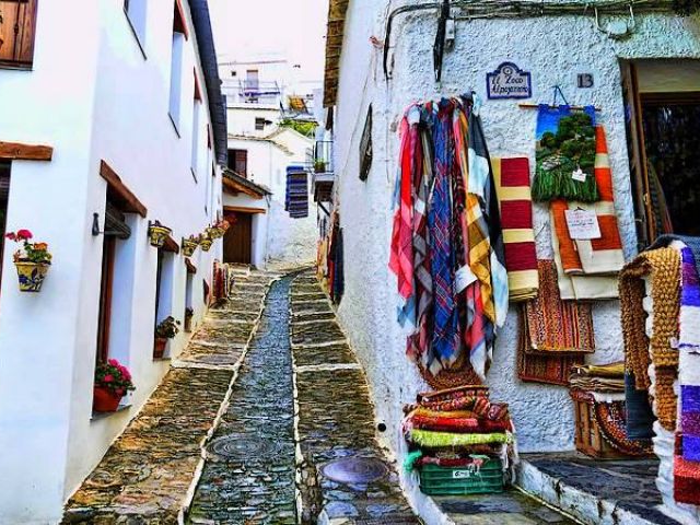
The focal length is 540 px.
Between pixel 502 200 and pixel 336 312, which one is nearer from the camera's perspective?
pixel 502 200

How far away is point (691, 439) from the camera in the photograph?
6.72 feet

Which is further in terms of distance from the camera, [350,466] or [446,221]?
[350,466]

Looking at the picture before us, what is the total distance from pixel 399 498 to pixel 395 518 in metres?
0.34

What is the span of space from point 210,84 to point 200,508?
9.07 meters

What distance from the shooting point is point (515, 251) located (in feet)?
12.4

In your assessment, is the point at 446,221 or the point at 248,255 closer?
the point at 446,221

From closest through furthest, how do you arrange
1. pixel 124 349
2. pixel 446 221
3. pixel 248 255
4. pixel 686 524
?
pixel 686 524 < pixel 446 221 < pixel 124 349 < pixel 248 255

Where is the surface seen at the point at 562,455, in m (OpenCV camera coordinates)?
(1.40, 1.27, 3.59)

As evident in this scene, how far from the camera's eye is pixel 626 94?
410 cm

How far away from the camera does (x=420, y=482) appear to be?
3.37 metres

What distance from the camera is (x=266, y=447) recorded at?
5008mm

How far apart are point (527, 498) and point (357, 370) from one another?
396cm

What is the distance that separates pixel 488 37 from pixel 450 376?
2496 millimetres

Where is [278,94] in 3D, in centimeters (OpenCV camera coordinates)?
(-447, -1045, 3378)

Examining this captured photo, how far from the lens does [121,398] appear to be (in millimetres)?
5141

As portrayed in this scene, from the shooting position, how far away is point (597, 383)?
11.3 feet

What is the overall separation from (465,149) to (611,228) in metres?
1.19

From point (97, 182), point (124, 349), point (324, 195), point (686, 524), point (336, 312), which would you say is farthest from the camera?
point (324, 195)

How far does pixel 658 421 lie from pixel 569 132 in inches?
89.8

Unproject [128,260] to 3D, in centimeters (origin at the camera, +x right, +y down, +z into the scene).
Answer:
(-219, -2, 534)

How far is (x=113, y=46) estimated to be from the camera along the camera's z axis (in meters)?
4.67

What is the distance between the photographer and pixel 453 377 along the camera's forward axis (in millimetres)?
3680
